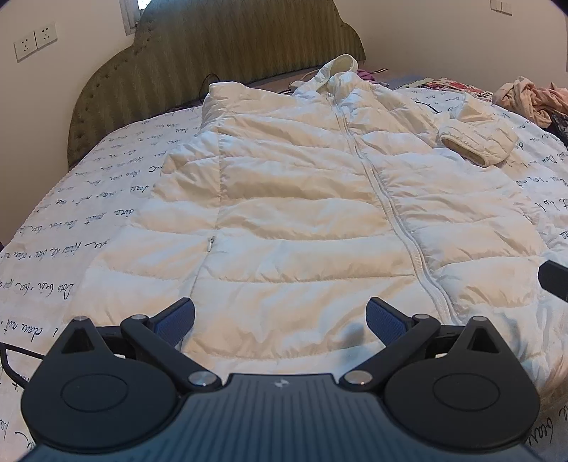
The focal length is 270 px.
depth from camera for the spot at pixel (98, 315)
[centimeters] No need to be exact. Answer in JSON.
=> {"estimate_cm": 15}
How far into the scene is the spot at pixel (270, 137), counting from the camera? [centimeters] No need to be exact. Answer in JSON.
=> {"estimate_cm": 34}
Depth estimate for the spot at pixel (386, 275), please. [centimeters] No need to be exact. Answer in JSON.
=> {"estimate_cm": 20}
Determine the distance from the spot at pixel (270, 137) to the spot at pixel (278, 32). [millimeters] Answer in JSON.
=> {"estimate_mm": 1243}
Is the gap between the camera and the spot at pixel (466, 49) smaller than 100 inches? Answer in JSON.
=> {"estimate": true}
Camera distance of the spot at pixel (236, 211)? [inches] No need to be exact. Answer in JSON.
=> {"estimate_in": 11}
